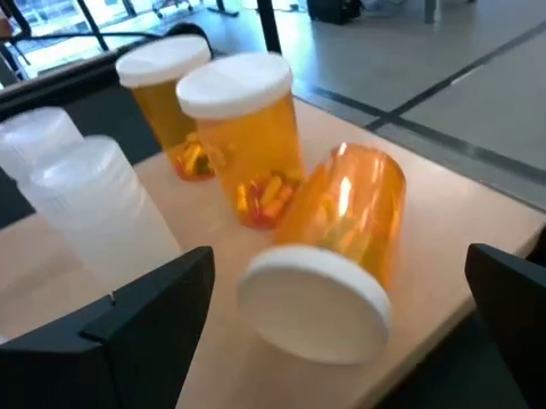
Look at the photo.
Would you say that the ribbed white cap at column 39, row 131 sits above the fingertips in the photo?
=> yes
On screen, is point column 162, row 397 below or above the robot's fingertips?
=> below
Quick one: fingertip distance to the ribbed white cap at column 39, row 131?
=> roughly 136 millimeters
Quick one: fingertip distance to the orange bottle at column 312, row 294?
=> roughly 16 millimeters
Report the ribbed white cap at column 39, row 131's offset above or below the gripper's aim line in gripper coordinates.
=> 31 millimeters up
